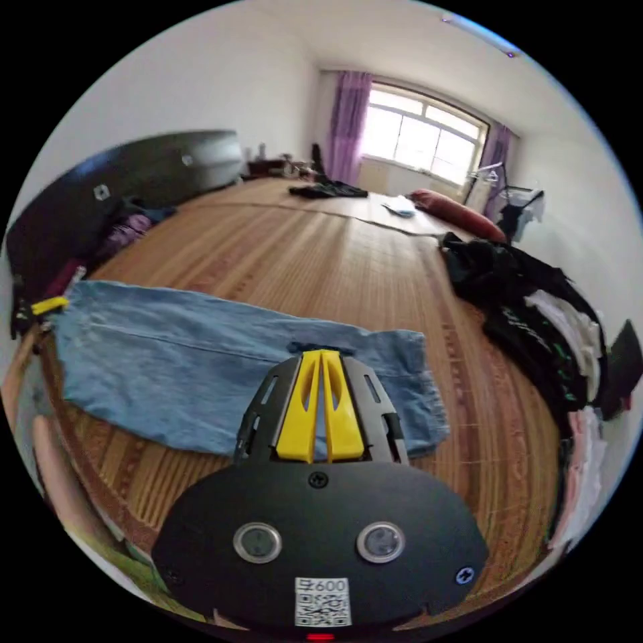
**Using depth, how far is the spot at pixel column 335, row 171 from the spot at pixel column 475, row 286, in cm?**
373.1 centimeters.

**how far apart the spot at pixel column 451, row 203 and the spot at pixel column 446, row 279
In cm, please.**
88.5 centimeters.

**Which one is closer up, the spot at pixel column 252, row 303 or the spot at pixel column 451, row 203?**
The spot at pixel column 252, row 303.

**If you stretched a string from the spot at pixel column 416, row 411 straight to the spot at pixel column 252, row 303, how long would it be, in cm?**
31.3 centimeters.

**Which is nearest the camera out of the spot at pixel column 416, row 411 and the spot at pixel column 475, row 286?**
The spot at pixel column 416, row 411.

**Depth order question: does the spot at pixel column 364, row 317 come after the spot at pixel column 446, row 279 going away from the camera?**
Nope.

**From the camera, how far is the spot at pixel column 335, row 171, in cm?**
278.1 centimeters.

